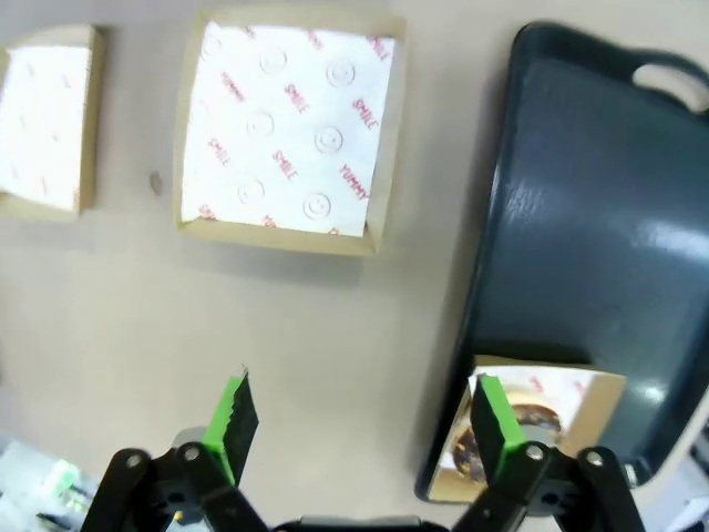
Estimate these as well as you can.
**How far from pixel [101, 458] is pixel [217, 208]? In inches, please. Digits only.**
13.3

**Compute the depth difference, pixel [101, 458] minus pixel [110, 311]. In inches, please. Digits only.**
2.6

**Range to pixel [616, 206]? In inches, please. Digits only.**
9.8

